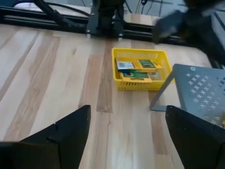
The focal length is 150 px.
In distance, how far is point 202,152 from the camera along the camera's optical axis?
0.221 ft

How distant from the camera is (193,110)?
0.21 meters

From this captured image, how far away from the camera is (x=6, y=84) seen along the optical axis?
37.9 centimetres

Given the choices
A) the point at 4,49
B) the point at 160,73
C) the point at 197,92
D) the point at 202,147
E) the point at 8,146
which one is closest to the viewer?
the point at 8,146

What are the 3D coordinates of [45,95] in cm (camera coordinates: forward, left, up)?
(37.2, 16.3, -2.6)

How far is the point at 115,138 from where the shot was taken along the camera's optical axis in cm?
32.7

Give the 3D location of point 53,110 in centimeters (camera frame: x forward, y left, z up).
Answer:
(35.2, 13.6, -5.9)

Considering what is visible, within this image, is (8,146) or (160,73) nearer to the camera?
(8,146)

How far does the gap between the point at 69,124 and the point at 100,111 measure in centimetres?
29.1

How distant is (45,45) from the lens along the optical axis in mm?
475

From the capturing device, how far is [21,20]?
0.51 meters

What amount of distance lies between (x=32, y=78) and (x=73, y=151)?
379mm

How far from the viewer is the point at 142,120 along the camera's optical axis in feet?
1.18

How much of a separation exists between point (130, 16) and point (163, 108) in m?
0.41

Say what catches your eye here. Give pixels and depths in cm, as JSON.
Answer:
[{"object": "crayon boxes", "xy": [137, 67], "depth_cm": 38.2}]

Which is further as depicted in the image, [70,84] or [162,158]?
[70,84]

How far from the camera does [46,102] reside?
0.36 m

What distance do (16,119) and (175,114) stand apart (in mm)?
349
